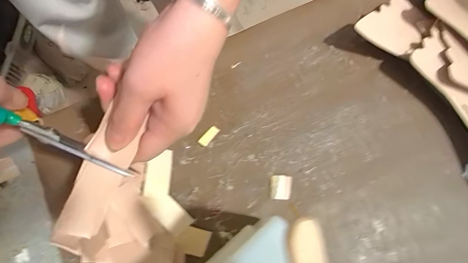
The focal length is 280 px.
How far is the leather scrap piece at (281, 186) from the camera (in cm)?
27.4
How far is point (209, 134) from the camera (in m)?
0.29
